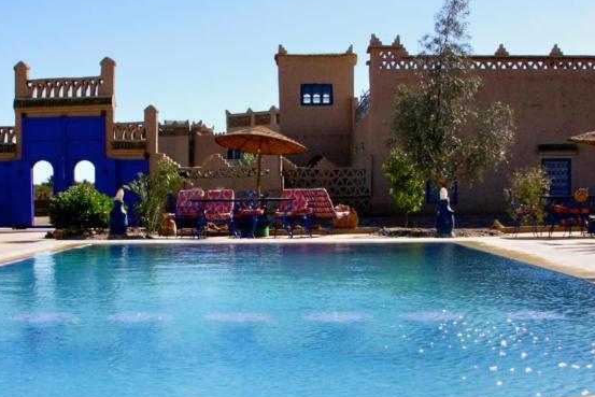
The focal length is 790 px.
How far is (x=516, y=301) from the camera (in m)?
9.42

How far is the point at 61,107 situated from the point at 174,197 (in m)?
5.34

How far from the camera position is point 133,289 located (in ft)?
34.8

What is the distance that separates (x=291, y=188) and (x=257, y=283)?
42.7 ft

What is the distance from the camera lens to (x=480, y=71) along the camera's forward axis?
25295 mm

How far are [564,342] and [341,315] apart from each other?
7.73ft

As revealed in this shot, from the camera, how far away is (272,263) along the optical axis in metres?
13.9

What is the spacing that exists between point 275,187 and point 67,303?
14702 mm

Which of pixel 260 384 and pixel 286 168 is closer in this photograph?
pixel 260 384

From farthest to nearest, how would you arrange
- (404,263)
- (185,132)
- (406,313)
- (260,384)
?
(185,132) → (404,263) → (406,313) → (260,384)

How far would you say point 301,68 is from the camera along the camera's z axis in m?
28.5

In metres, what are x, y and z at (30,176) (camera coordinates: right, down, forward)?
(-8.97, -0.72, 26.30)

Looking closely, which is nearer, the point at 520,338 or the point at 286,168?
the point at 520,338

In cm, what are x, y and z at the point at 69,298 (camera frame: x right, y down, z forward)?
(-290, 127, 990)

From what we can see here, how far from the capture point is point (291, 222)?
20719mm

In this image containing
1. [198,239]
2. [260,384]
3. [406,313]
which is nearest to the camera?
[260,384]

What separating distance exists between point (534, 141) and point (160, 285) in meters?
17.5

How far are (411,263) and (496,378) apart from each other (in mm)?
8235

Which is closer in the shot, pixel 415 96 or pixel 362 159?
pixel 415 96

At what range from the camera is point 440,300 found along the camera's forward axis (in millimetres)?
9526

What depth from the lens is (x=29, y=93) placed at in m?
26.5

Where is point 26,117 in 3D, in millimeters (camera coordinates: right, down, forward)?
(-9065, -2694, 26249)

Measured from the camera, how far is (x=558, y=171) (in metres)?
25.7
